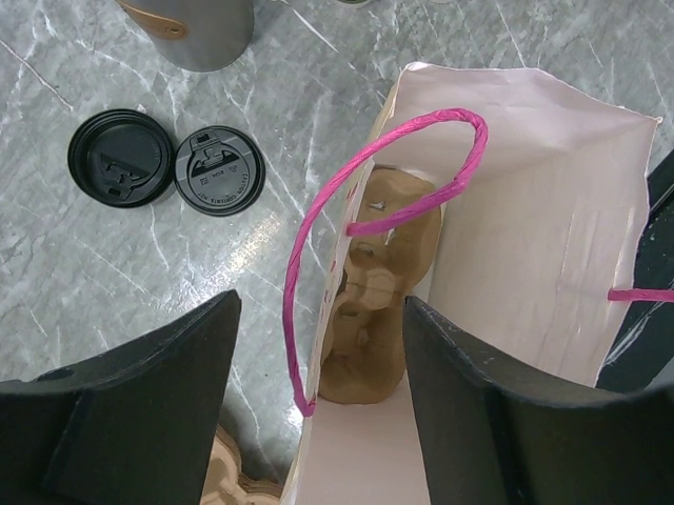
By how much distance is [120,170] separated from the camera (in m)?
0.388

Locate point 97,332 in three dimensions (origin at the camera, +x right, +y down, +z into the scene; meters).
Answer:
(-0.241, 0.079, 0.414)

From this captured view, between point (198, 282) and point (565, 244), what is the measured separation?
0.331 meters

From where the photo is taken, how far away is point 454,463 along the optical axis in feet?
0.277

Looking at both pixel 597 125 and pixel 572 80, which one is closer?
pixel 597 125

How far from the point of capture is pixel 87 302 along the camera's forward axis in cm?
41.2

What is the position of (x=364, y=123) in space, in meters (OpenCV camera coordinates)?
(0.030, -0.135, 0.424)

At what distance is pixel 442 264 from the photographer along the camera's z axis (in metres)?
0.399

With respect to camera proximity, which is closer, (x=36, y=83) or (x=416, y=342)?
(x=416, y=342)

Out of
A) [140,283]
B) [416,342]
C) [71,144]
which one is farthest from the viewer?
[140,283]

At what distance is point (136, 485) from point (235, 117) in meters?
0.389

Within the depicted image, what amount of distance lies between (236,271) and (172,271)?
0.065 metres

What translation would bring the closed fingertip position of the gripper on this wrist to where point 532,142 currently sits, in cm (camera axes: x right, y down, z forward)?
(11.2, -7.9, 7.2)

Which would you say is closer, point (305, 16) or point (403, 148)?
point (403, 148)

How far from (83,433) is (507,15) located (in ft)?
1.677

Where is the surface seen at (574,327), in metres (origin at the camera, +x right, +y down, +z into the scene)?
(0.117, 0.036, 0.200)

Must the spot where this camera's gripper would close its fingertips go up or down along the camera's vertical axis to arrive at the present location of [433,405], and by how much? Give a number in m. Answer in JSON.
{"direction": "down", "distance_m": 0.020}

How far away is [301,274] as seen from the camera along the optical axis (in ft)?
1.391

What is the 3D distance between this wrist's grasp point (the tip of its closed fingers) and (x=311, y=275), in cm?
27.6

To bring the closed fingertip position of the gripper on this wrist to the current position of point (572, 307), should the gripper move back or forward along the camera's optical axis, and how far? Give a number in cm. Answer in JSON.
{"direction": "forward", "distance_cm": 5.5}

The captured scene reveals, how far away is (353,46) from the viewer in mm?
420

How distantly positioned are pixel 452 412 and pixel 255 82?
0.403m

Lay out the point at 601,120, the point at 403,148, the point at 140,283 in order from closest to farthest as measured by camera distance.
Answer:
the point at 601,120
the point at 403,148
the point at 140,283

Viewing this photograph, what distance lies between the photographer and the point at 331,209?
0.424 metres

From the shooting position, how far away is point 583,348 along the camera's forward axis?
0.191m

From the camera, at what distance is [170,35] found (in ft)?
1.106

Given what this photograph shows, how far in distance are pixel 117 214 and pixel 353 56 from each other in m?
0.288
